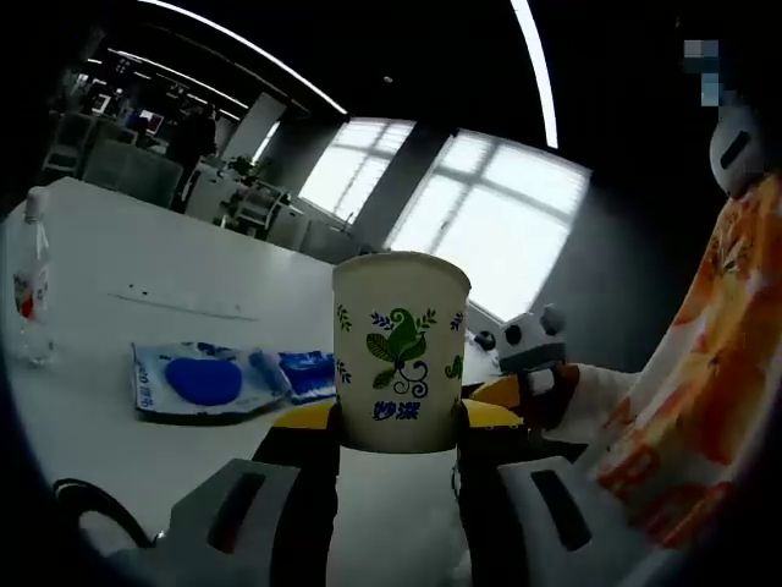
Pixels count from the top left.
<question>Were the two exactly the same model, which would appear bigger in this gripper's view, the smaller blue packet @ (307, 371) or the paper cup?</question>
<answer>the paper cup</answer>
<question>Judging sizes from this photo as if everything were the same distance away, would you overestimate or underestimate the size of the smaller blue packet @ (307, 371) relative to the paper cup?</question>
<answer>underestimate</answer>
